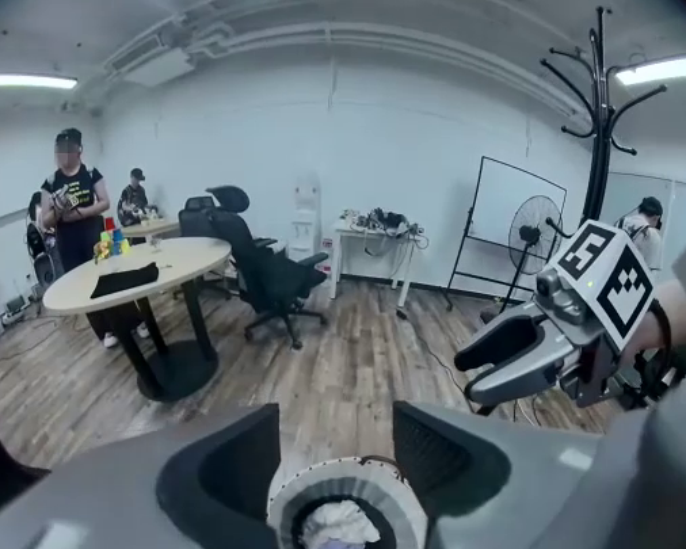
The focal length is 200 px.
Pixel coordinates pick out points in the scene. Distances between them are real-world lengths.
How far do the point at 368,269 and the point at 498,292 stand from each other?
1.92 metres

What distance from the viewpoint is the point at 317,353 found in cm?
133.3

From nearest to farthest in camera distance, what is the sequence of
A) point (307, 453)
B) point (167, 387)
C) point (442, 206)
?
point (307, 453) < point (167, 387) < point (442, 206)

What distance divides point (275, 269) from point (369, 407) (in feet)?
3.13

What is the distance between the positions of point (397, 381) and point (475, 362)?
1132mm

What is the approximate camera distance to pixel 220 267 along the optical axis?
6.442 ft

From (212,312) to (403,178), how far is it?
2.43 metres

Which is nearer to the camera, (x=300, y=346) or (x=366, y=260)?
(x=300, y=346)

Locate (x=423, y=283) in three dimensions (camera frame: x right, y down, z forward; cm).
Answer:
(106.4, 11.0, 260.9)

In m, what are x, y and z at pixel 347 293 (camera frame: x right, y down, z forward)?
(0.054, 0.213, 2.285)

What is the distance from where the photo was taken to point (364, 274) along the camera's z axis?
8.725ft

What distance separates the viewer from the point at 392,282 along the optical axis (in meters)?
2.63

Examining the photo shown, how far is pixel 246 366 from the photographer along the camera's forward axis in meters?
1.13

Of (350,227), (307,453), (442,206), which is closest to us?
(307,453)

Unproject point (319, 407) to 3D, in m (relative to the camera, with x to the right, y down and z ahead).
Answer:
(-0.122, 0.700, 0.933)

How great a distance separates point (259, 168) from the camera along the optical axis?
7.412 feet

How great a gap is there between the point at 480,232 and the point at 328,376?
7.070ft

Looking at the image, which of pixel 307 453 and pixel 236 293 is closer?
pixel 307 453

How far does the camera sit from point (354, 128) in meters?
2.08

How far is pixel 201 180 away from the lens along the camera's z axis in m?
2.31

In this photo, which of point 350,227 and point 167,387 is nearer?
point 167,387

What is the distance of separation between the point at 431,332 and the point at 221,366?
5.570ft

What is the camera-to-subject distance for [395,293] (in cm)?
243.1
